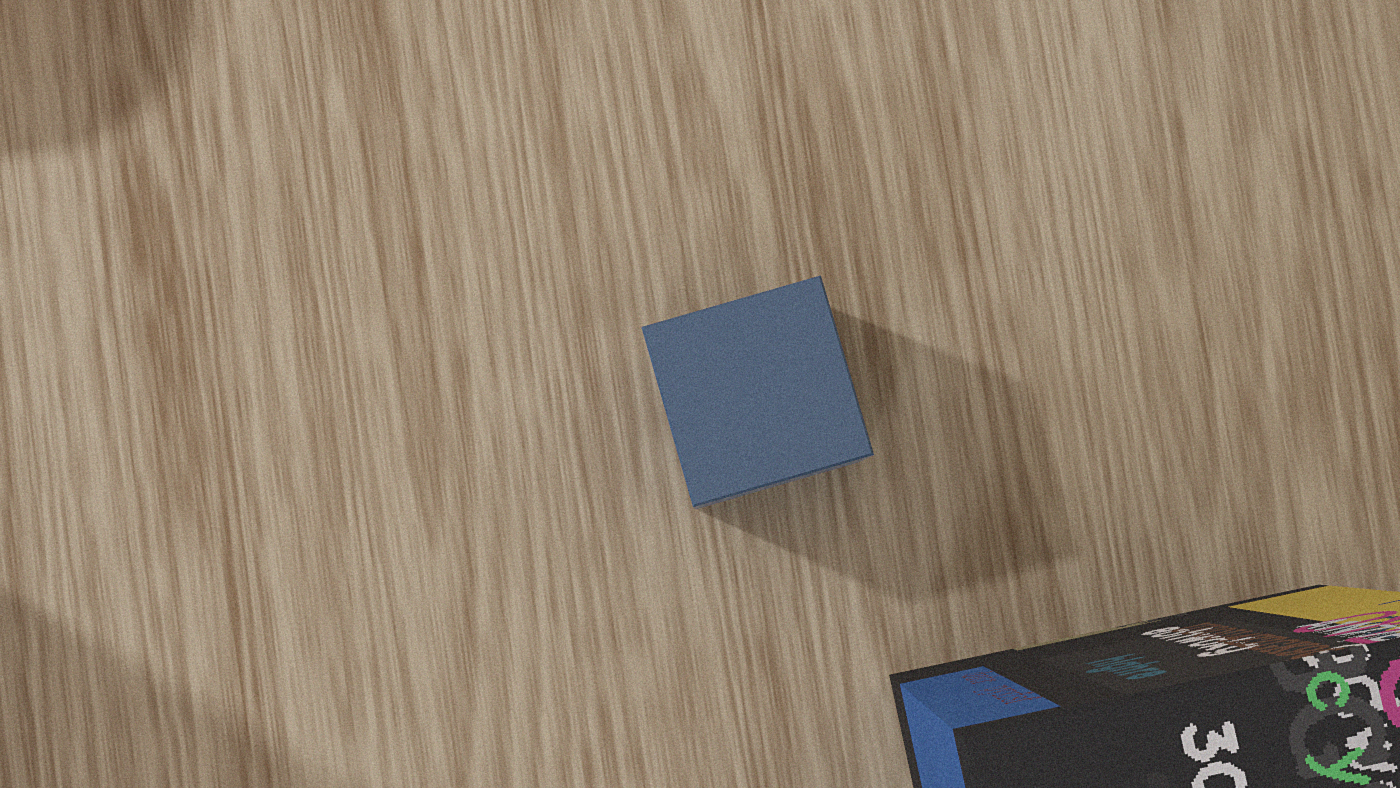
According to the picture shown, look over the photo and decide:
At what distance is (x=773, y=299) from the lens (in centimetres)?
24.1

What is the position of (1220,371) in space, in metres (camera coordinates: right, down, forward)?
(0.081, -0.003, 0.266)

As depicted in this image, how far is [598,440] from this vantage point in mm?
267

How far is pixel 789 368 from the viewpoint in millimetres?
241

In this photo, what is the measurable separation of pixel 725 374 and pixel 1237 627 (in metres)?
0.077

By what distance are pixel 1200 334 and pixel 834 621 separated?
0.237ft

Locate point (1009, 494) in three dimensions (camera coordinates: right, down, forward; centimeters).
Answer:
(4.8, 1.5, 26.5)

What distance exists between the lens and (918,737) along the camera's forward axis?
23.5 centimetres

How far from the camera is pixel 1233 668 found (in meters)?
0.192

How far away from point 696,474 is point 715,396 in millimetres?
11

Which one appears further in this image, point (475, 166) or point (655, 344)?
point (475, 166)

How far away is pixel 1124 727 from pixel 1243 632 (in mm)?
42

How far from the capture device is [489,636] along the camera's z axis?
0.264 meters

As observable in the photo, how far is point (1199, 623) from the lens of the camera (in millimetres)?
244

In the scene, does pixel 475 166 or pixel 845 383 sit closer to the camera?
pixel 845 383

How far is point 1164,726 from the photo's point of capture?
0.616 ft
